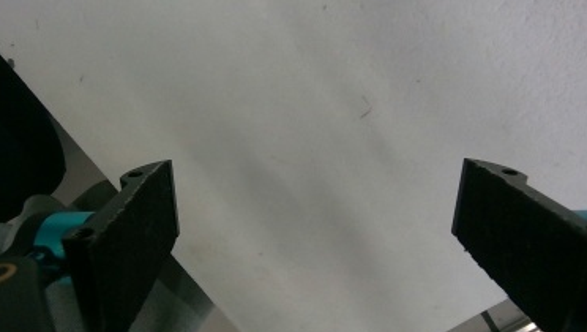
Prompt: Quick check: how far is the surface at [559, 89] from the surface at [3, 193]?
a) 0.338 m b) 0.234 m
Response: a)

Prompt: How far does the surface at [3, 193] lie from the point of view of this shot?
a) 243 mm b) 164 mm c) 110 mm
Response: a)

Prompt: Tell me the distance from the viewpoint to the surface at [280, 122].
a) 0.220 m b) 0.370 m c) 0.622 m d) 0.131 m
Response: d)

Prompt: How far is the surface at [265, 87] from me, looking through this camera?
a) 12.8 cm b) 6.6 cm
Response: a)

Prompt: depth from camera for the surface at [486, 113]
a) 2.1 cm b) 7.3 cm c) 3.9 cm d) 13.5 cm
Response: d)

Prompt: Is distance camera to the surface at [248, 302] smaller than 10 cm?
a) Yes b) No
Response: b)

